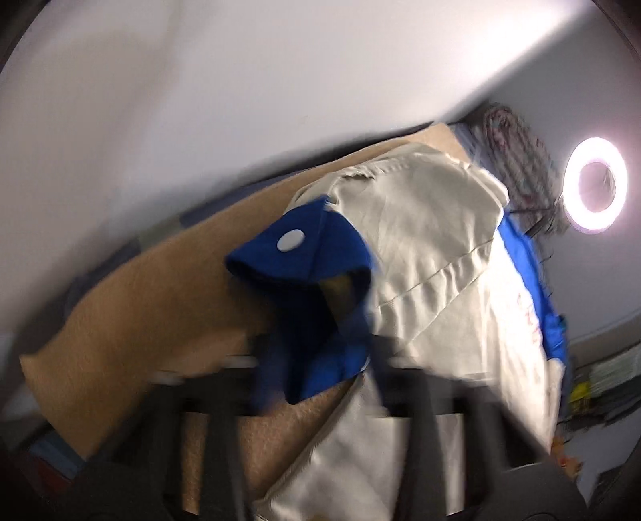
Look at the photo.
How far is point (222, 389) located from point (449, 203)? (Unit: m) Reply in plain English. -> About 0.255 metres, straight-line.
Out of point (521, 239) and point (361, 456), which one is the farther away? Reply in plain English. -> Point (521, 239) is further away.
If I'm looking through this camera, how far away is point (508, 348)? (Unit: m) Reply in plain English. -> Roughly 0.267 metres from the viewpoint.
